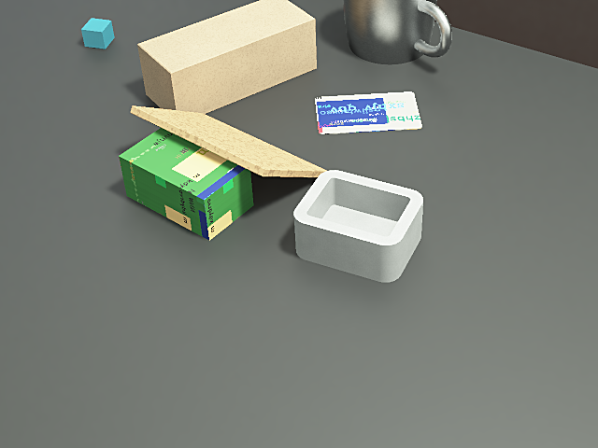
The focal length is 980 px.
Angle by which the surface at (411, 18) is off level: 88 degrees
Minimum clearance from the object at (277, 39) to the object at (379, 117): 3.8 centimetres
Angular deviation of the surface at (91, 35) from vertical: 0 degrees
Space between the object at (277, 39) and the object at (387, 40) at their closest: 3.7 centimetres
